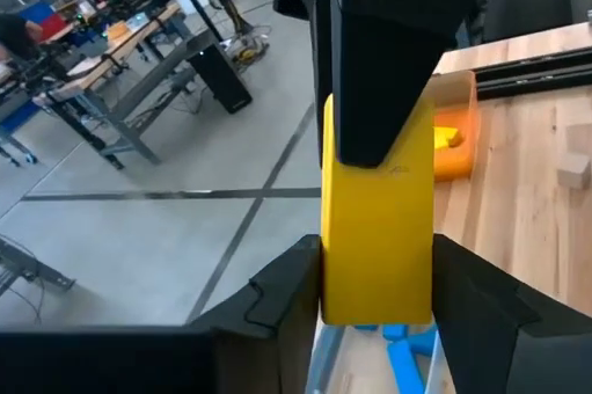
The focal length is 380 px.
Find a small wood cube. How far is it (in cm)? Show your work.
Position in the image: (575, 163)
Endpoints: (574, 153), (574, 187)
Size in pixels = 187 - 153 = 34 px
True size ~ 4.1 cm
Depth = focal length * true size / size in pixels = 380 * 4.1 / 34 = 45.8 cm
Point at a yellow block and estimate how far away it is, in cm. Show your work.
Position in the image: (377, 201)
Endpoints: (322, 210), (432, 212)
Size in pixels = sqrt((432 - 322)**2 + (212 - 210)**2) = 110 px
True size ~ 2.8 cm
Depth = focal length * true size / size in pixels = 380 * 2.8 / 110 = 9.7 cm
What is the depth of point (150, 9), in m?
3.576
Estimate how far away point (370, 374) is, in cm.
40.9
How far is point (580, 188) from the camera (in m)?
0.454
